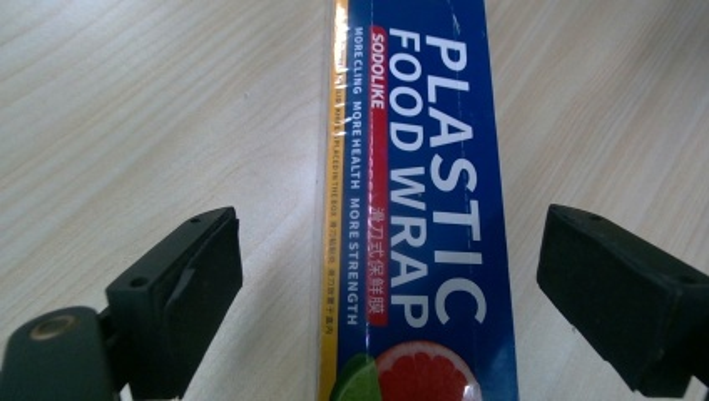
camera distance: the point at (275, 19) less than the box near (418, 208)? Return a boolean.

False

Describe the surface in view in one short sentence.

It is a pale surface with a wood-grain pattern.

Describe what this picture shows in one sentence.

A blue box of plastic food wrap with fruit pictured on it lies on a light wood-grain surface between two black gripper fingers.

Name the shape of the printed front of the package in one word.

Rectangular

